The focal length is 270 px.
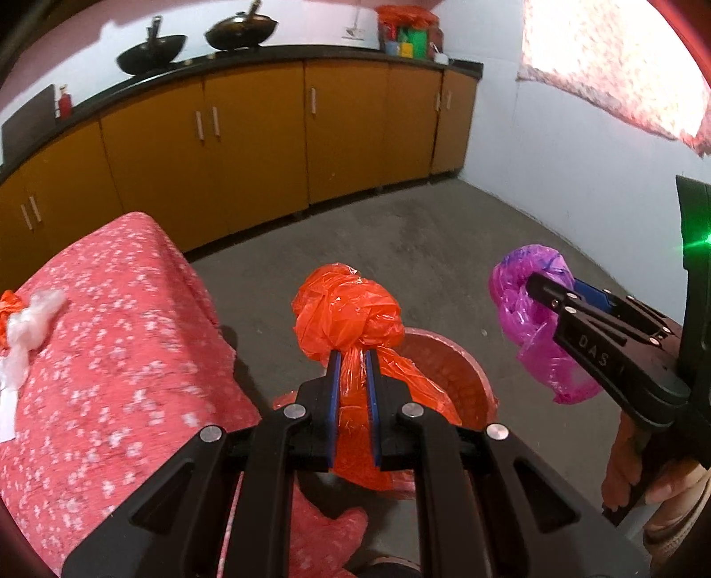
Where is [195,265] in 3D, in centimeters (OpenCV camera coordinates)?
(-65.7, -9.6, 98.7)

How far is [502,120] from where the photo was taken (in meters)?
1.237

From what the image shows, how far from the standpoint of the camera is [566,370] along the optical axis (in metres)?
0.129

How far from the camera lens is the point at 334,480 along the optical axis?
49.7 cm

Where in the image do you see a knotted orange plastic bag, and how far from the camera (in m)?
(349,316), 0.115 m

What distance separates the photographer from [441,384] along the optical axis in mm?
490

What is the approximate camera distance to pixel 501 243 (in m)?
1.158

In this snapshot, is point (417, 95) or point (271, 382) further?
point (417, 95)

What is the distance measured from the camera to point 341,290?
0.126 metres

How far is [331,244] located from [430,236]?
436 mm

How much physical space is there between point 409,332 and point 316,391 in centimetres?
39.8

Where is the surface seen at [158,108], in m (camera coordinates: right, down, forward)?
(-0.626, -0.573, 0.555)

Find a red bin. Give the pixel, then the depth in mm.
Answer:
(453, 369), 457 mm

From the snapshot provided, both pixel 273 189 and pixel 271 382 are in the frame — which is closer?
pixel 271 382

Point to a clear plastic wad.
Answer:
[31,316]

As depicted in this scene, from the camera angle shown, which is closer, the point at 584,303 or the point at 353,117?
the point at 584,303

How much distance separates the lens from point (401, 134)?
1.207 metres

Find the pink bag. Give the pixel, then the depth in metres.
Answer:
(529,303), 0.161 metres

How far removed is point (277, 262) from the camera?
1.013 metres

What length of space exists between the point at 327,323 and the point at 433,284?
2.902ft

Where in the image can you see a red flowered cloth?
(111,347)

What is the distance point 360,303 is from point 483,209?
5.070 feet
